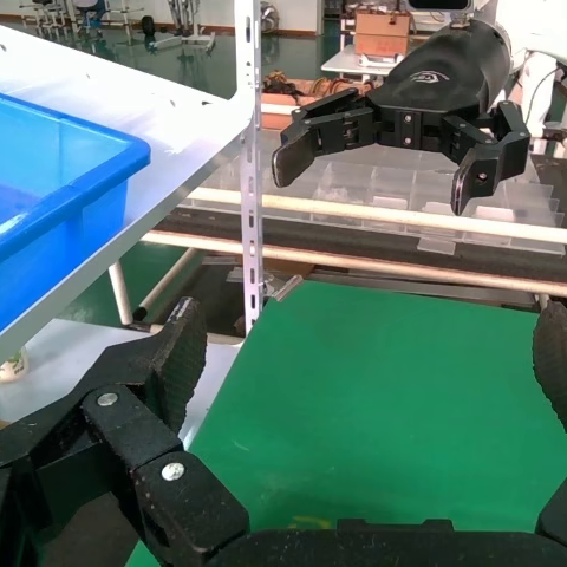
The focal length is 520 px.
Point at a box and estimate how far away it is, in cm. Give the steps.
Pixel: (379, 28)
Edges: (356, 34), (409, 34)
Apparent span = 409 − 356 = 53 px
Real span ≈ 29.4 cm
Distance = focal length × real span ÷ apparent span = 520 × 29.4 ÷ 53 = 288.5 cm
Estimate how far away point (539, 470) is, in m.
0.523
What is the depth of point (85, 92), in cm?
59.1
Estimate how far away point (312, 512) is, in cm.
47.1
